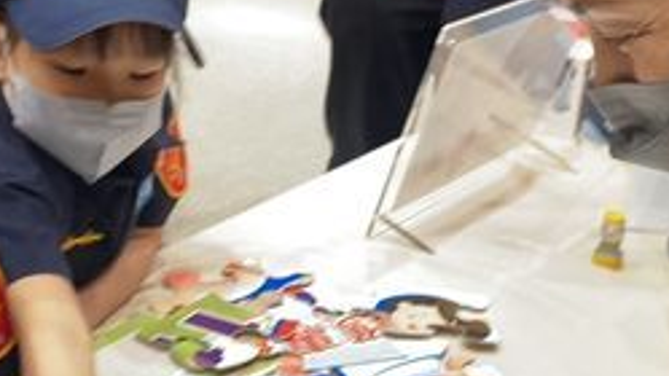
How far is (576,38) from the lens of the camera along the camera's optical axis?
155 centimetres

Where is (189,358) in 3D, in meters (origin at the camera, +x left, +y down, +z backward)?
(0.13, 0.15, -1.06)

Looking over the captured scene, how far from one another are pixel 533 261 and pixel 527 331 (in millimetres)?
144

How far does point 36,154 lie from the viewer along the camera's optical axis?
113 cm

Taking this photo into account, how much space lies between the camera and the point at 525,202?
141 centimetres

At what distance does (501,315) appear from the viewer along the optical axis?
1.17 meters

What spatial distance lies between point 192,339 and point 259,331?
0.06m

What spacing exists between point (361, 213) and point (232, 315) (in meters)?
0.26

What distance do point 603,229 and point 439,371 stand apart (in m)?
0.35

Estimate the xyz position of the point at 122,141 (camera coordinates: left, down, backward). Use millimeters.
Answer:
(202, -44, -1134)

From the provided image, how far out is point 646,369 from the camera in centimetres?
110

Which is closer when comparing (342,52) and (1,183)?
(1,183)

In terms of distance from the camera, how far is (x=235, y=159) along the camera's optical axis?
9.69 ft

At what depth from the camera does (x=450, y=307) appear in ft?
3.79

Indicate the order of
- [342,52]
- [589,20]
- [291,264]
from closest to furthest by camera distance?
1. [589,20]
2. [291,264]
3. [342,52]

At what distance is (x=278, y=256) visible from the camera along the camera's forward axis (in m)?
1.25

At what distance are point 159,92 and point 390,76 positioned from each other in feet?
2.35

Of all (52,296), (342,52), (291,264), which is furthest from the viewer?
(342,52)

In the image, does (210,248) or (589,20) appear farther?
(210,248)

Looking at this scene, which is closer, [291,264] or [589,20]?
[589,20]

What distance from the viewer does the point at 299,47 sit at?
12.2ft

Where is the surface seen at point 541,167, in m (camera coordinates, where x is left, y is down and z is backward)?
(-0.26, -0.02, -1.49)

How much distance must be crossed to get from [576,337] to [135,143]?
0.47 m
